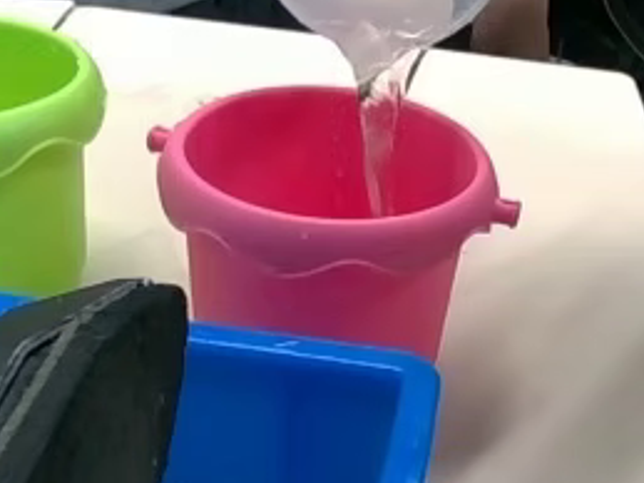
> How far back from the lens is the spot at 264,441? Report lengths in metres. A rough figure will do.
0.28 m
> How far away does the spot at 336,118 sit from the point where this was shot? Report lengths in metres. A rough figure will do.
0.39 m
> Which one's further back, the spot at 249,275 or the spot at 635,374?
The spot at 635,374
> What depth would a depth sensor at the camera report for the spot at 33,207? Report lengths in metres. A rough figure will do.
0.37 m
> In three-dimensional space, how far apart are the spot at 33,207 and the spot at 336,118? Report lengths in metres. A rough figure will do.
0.12 m
